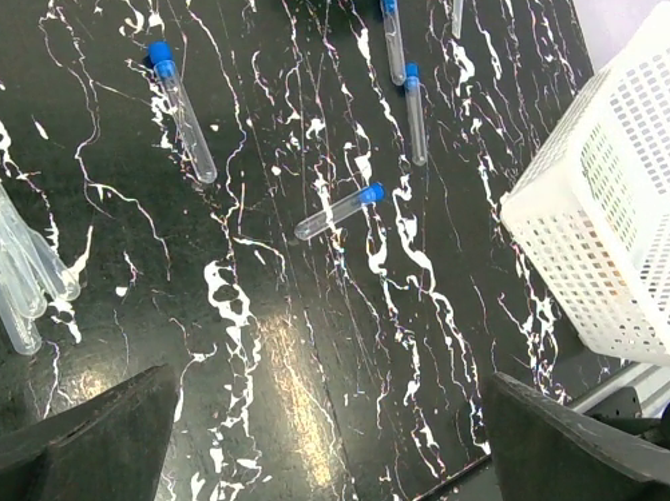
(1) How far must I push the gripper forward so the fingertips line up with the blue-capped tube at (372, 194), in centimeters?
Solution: 24.1 cm.
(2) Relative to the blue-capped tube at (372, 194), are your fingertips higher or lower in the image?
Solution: Lower.
